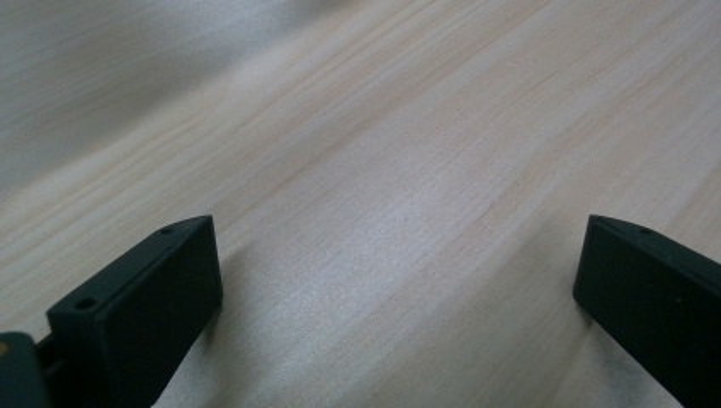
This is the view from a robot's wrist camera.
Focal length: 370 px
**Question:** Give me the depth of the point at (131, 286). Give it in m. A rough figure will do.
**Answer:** 0.06 meters

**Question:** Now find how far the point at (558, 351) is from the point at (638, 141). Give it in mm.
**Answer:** 87 millimeters

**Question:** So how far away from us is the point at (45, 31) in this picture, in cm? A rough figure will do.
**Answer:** 17 centimeters

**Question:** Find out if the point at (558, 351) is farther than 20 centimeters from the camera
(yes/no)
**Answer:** No

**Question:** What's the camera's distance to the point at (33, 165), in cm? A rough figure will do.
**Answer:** 13 centimeters

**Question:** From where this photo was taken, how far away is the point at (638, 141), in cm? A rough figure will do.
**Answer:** 13 centimeters

